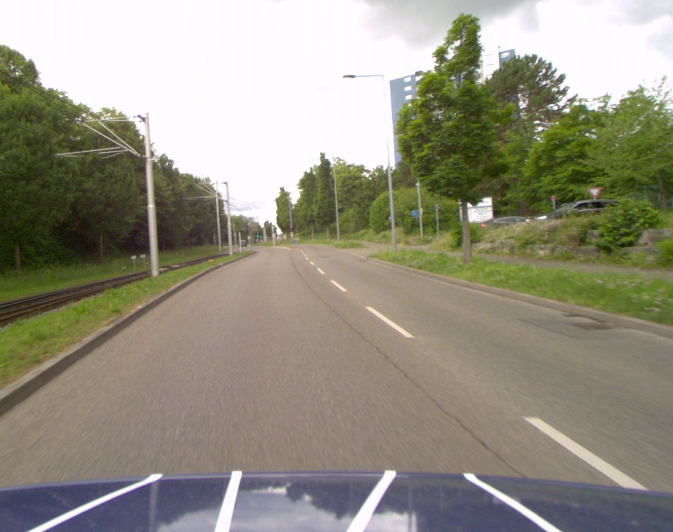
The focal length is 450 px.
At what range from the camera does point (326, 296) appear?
42.3 feet

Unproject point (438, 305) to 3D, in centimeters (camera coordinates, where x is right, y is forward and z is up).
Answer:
(214, 1125, -89)

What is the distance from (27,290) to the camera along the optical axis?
59.6ft

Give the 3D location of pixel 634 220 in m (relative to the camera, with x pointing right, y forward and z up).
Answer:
(8.34, 15.53, 1.39)

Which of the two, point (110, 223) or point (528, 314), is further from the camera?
point (110, 223)

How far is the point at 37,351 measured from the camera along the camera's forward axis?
573cm

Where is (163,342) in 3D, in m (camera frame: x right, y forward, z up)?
(-2.90, 7.10, -1.27)

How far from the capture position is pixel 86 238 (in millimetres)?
38327

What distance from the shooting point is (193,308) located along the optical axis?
10.5 meters

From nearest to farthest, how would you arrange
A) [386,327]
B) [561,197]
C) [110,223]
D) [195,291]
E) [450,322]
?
1. [386,327]
2. [450,322]
3. [195,291]
4. [110,223]
5. [561,197]

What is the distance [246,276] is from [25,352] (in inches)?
539

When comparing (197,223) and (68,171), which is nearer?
(68,171)

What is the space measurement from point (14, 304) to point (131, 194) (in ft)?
65.6

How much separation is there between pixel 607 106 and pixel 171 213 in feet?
136

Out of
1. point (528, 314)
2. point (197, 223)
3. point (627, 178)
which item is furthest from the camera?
point (197, 223)

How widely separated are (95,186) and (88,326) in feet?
88.1

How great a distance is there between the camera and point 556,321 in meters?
9.16

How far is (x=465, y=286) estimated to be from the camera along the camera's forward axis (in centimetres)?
1358

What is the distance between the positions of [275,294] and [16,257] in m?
22.3

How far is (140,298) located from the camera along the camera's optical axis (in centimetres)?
1099

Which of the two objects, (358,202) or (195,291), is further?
(358,202)

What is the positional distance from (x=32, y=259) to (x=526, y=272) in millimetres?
29665

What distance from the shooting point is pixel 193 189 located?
61.9 m
